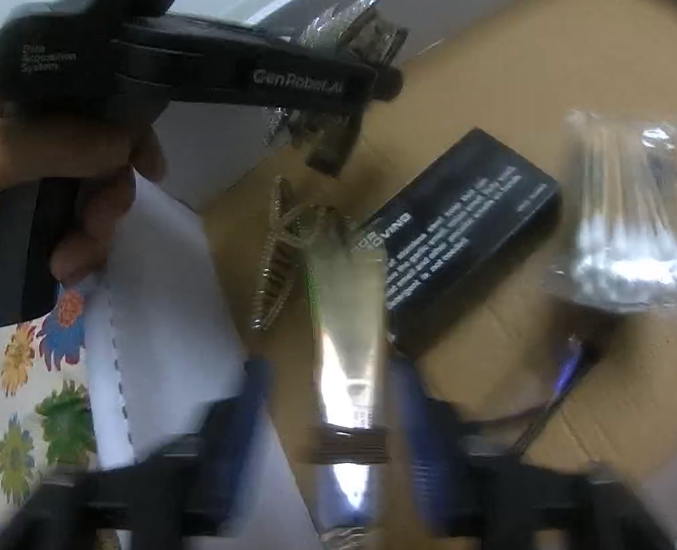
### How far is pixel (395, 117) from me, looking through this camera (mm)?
264 mm

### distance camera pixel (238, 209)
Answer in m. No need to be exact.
0.29 m

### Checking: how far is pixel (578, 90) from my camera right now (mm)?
215 mm

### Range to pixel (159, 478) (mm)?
69 mm

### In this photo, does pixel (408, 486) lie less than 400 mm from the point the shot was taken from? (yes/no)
yes

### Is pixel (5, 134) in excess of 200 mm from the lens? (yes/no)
no

